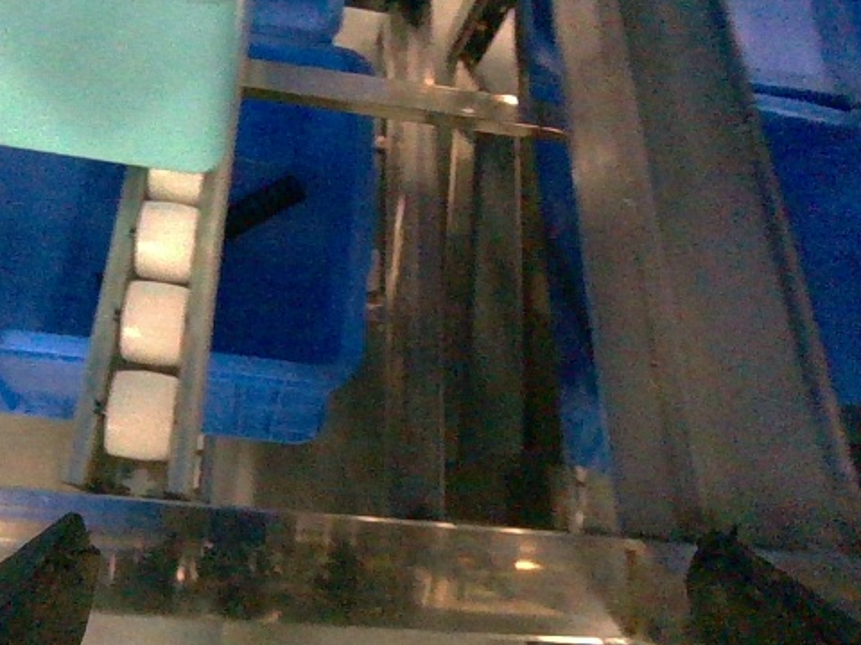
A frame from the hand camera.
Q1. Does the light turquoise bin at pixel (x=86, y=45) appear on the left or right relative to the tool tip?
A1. Left.

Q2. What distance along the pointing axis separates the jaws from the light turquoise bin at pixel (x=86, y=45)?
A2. 17.6 cm.

